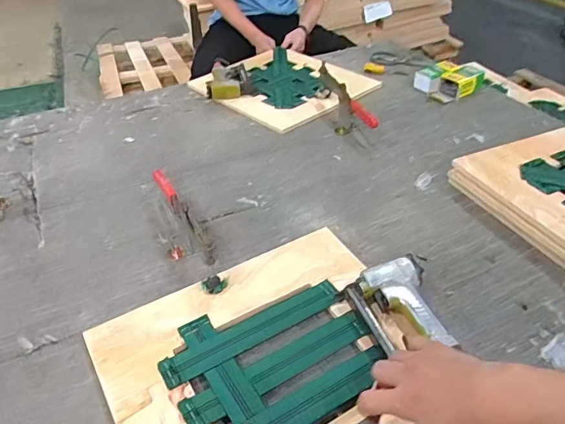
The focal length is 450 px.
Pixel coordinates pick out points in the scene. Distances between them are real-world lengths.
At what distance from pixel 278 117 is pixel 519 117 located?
654 millimetres

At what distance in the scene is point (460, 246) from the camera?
2.615 feet

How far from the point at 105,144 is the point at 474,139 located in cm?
91.1

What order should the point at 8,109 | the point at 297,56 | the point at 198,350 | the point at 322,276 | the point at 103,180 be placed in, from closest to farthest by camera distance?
1. the point at 198,350
2. the point at 322,276
3. the point at 103,180
4. the point at 297,56
5. the point at 8,109

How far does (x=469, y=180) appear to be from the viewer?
87.8 cm

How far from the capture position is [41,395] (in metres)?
0.61

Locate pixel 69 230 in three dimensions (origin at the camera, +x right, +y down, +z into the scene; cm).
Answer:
(-40.9, 3.5, 86.8)

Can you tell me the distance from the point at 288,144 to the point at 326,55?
624 millimetres

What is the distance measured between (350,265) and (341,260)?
1.9 cm

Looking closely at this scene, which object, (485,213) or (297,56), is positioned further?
(297,56)

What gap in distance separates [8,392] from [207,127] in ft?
2.47

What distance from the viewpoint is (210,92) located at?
125.9 centimetres

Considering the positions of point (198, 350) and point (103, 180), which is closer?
point (198, 350)

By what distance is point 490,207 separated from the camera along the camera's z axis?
86.0 centimetres

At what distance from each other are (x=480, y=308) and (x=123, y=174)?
30.29 inches

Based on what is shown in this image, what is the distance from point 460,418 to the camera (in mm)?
438

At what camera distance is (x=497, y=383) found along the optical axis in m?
0.43

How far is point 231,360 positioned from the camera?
2.076 ft

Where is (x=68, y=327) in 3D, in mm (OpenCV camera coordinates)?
(-327, 177, 692)

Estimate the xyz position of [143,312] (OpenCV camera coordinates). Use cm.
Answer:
(-21.6, 15.6, 69.9)

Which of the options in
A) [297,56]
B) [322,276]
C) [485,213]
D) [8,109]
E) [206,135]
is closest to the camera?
[322,276]

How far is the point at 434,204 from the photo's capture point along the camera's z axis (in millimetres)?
883

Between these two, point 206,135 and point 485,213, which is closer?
point 485,213
